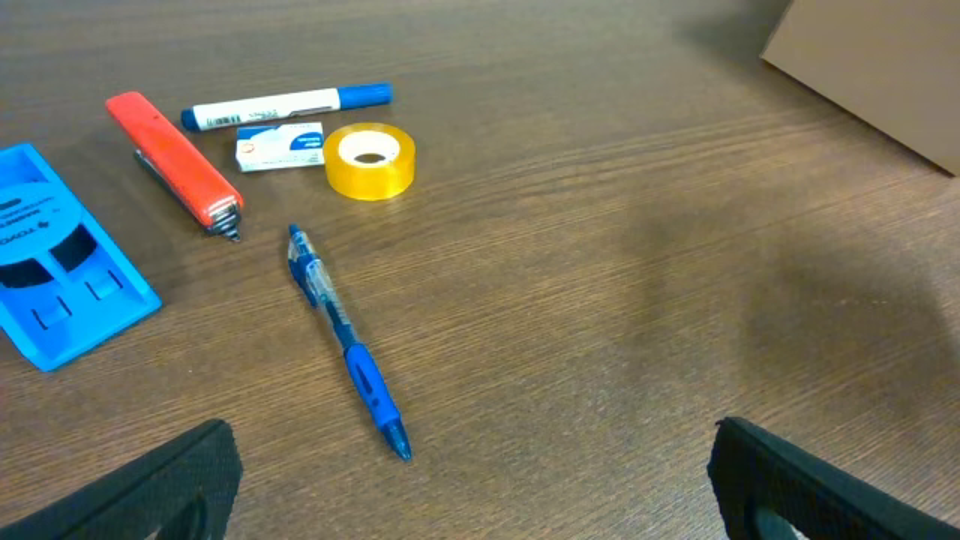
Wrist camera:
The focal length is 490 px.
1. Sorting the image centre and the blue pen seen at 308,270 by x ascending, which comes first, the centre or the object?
the object
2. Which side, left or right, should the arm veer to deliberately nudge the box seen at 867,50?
right
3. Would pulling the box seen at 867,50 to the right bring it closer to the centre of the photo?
no
